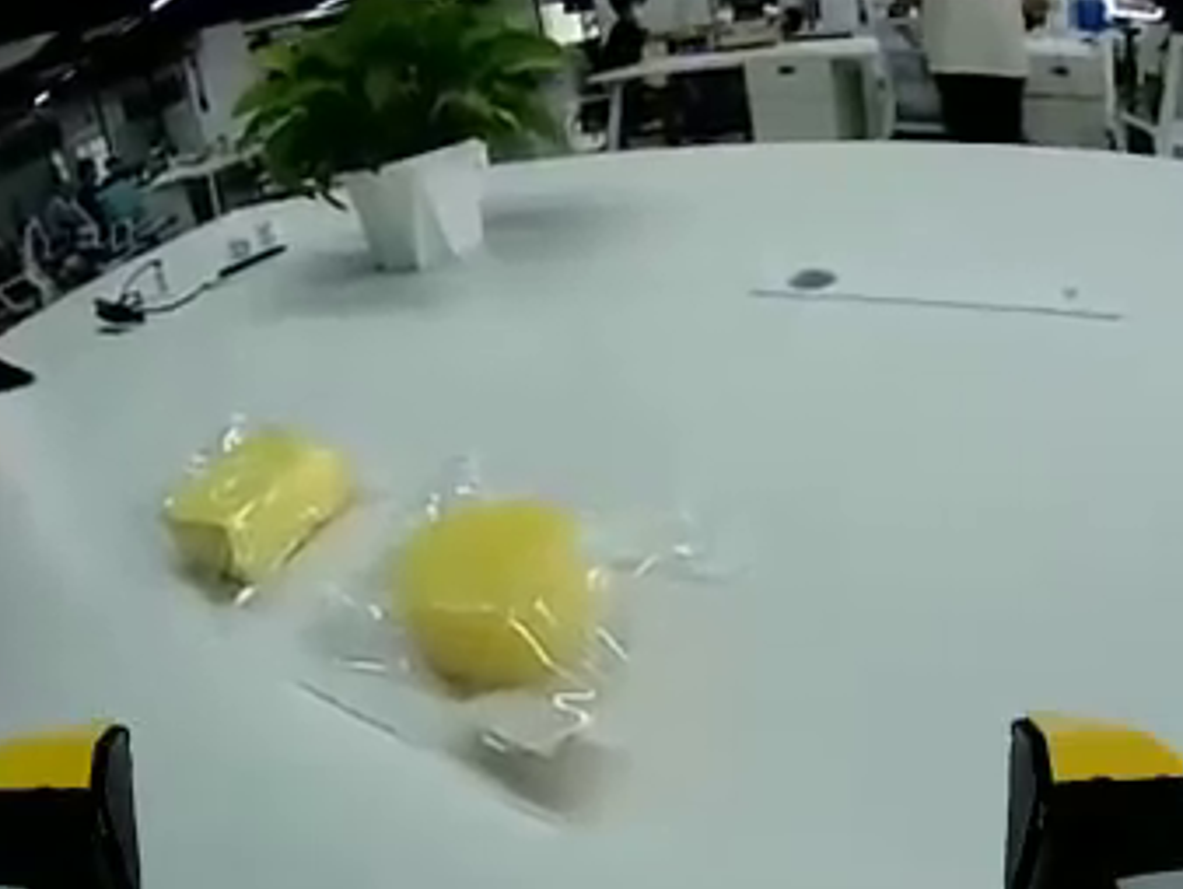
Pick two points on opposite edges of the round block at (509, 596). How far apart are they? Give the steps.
Actual size: about 8.4 cm
Endpoints: (386, 596), (600, 596)
Size in the image = 600 - 386 = 214 px
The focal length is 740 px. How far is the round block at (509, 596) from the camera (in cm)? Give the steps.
Distance from the camera = focal length * actual size / size in the image = 740 * 8.4 / 214 = 29.0 cm
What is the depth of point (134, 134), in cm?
545.6
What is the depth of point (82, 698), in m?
0.295
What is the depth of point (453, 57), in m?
0.713
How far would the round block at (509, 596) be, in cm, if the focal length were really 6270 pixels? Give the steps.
Distance from the camera = focal length * actual size / size in the image = 6270 * 8.4 / 214 = 246.1 cm
